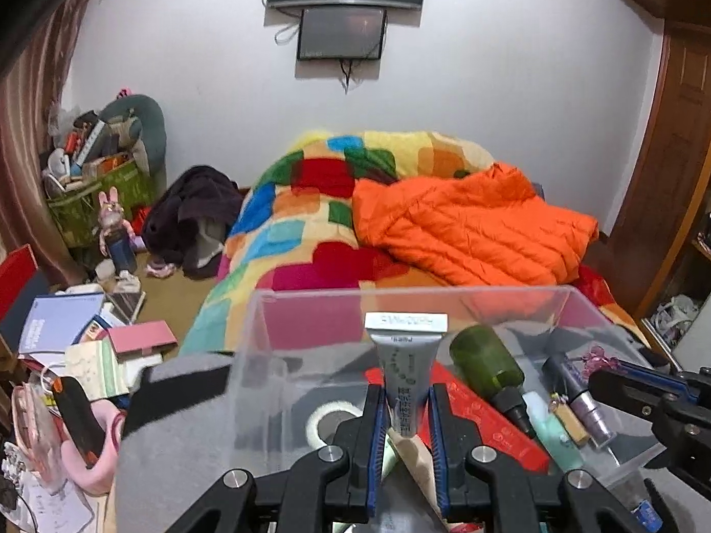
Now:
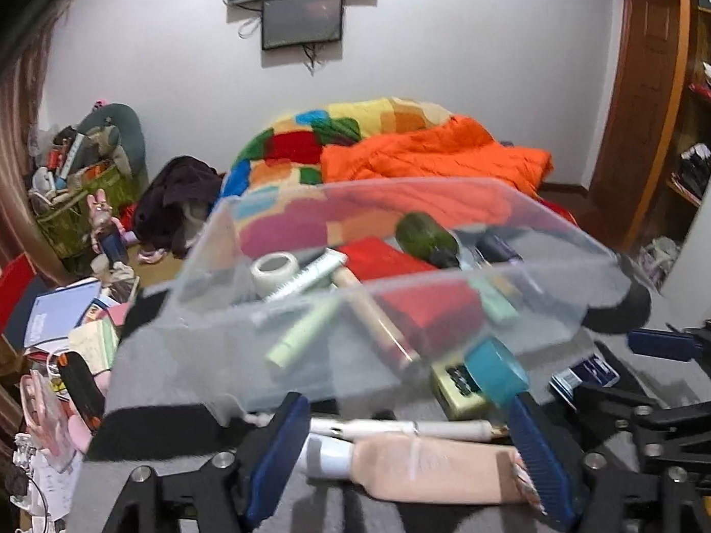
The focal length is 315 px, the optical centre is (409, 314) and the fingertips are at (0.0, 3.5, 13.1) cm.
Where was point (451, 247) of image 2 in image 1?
[518, 383]
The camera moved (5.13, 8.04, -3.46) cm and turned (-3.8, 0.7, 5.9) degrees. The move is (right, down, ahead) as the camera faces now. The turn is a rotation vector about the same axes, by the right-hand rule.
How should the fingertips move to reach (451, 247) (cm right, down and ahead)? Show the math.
In image 1: (518, 383)
Lens distortion: small
Without the rotation = (518, 383) rotated by (3.8, -0.7, -5.9) degrees = (518, 350)
Shift in y = 350 - 247 = 103 px
Pixels from centre = 350 - 314 = 36 px
Depth = (focal length * move down - pixels from centre * move ahead) / shift = (315 * 8.04 - 36 * (-3.46)) / 103 = (2532.6 - (-124.56)) / 103 = 2657.16 / 103 = 25.8 cm
Right of the camera = (x - centre x) * depth / focal length = (451 - 409) * 25.8 / 315 = 3.4 cm
Down from the camera = (y - centre y) * depth / focal length = (247 - 314) * 25.8 / 315 = -5.5 cm
From the fingertips = (right, down, depth) - fingertips = (3.4, -5.5, 25.8) - (0.0, 3.5, 13.1) = (3.4, -9.0, 12.7) cm
Between the fingers? no
